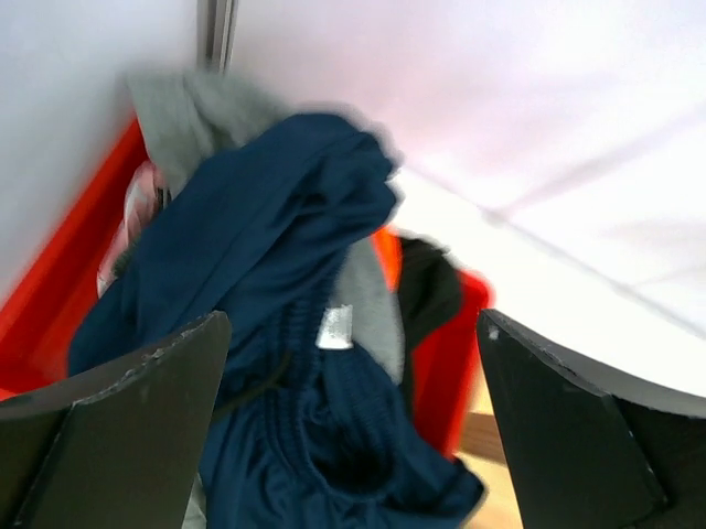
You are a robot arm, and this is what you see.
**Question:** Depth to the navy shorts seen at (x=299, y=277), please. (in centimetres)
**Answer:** Estimated at 29.9 cm.

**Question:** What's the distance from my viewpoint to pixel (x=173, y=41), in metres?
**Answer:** Somewhere near 0.402 m.

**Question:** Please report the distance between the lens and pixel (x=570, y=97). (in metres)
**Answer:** 0.405 m, roughly.

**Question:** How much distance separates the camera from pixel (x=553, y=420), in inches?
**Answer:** 3.7 in.

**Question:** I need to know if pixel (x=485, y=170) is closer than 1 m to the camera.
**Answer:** Yes

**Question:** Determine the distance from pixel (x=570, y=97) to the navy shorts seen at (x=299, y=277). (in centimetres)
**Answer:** Around 31.2 cm.

